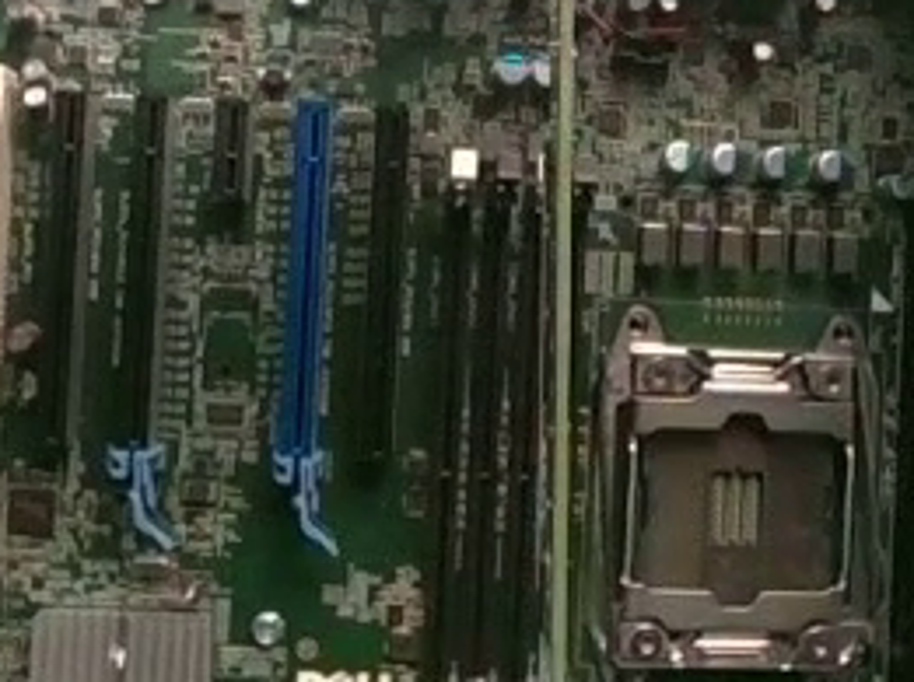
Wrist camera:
[request] To grasp the CPU socket, what opening width is needed in metres? A rough figure will do.
[reply] 0.07
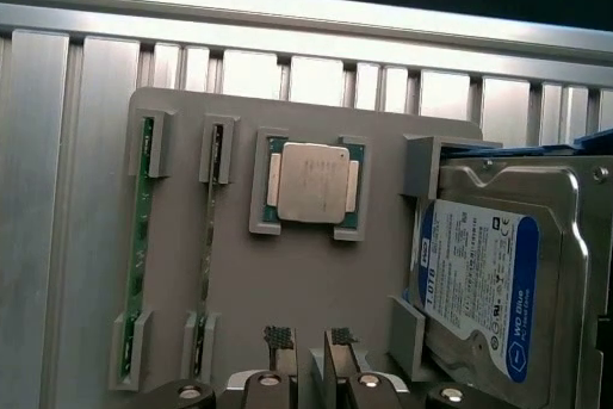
[request] To grasp the square silver processor chip located at [314, 169], what opening width is needed in metres? A rough figure will do.
[reply] 0.04
